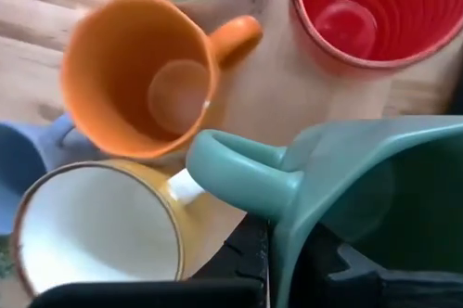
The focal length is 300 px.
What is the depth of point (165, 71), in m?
0.249
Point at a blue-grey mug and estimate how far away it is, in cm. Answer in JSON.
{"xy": [5, 153], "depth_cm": 26.3}
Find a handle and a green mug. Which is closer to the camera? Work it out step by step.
Handle: at (232, 163), depth ≈ 9.2 cm
Green mug: at (417, 184), depth ≈ 12.7 cm
Depths: 9.2 < 12.7
Answer: handle
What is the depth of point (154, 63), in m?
0.236
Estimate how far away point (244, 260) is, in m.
0.066
